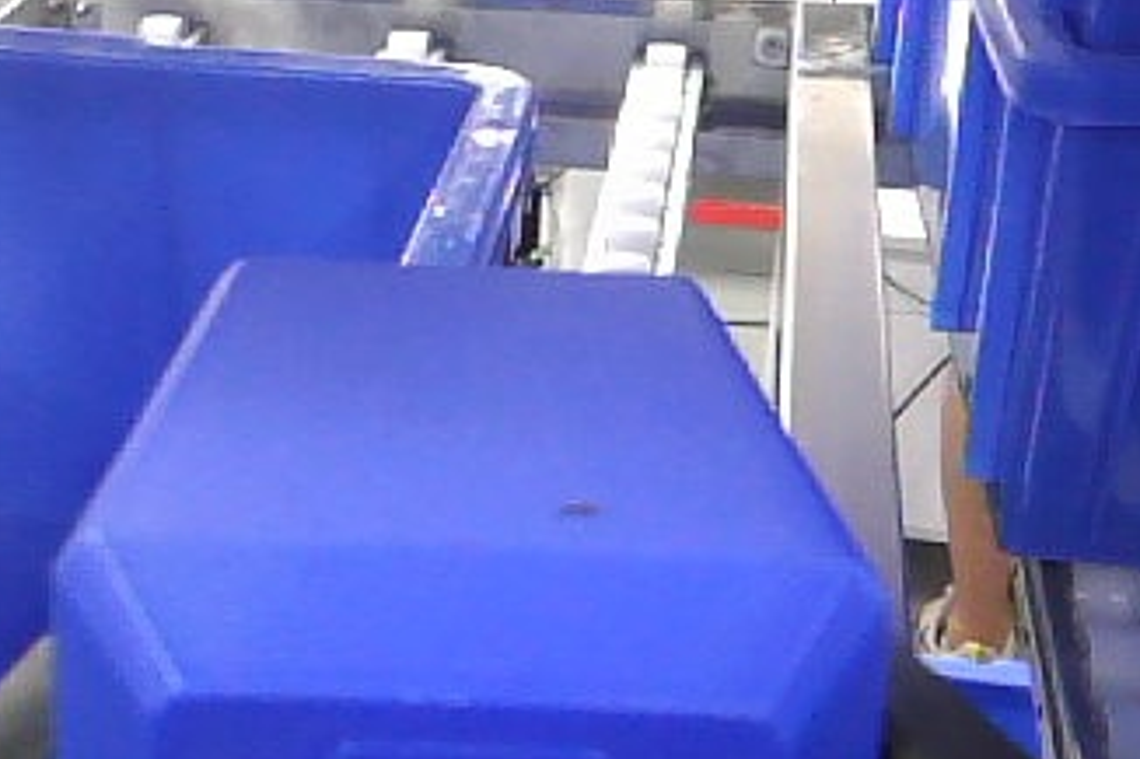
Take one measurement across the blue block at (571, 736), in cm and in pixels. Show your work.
Real size ≈ 4.3 cm
Endpoints: (57, 736), (879, 736)
Apparent size = 879 - 57 = 822 px
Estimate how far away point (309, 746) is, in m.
0.080
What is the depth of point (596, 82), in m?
1.004
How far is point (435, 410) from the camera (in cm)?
11.0
